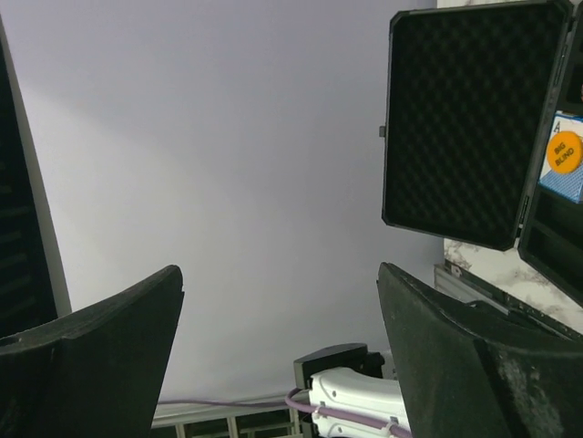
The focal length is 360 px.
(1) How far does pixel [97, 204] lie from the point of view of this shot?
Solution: Pixel [97, 204] sits about 81.7 centimeters away.
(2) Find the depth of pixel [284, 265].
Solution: 88.2 centimeters or so.
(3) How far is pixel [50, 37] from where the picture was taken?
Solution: The camera is 75.3 centimeters from pixel [50, 37].
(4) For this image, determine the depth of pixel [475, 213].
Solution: It's about 56.2 centimeters away.
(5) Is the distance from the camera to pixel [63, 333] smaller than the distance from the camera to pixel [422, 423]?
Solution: yes
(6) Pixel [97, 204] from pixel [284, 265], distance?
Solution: approx 46.0 centimeters
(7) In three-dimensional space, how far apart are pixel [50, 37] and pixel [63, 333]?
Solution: About 92.3 centimeters.
